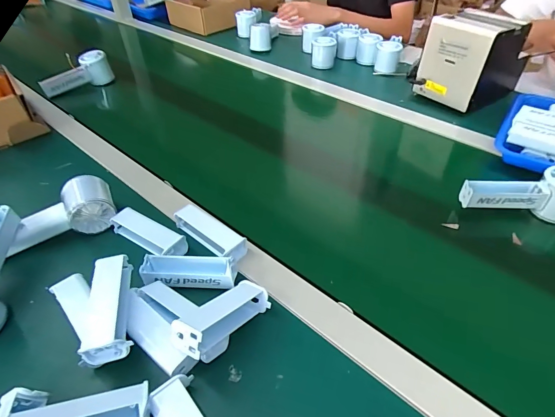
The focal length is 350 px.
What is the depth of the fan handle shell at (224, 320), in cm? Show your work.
Opposite edges: (175, 346), (268, 293)
True span ≈ 10.2 cm
Apparent span = √((268 - 175)² + (346 - 293)²) = 107 px
Distance = focal length · true span / apparent span = 350 · 10.2 / 107 = 33.4 cm
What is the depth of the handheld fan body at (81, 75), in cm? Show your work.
Opposite edges: (42, 90), (108, 62)
True span ≈ 16.0 cm
Apparent span = √((108 - 42)² + (90 - 62)²) = 72 px
Distance = focal length · true span / apparent span = 350 · 16.0 / 72 = 77.8 cm
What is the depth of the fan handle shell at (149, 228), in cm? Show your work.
Opposite edges: (114, 216), (185, 254)
True span ≈ 10.4 cm
Apparent span = √((185 - 114)² + (254 - 216)²) = 81 px
Distance = focal length · true span / apparent span = 350 · 10.4 / 81 = 44.9 cm
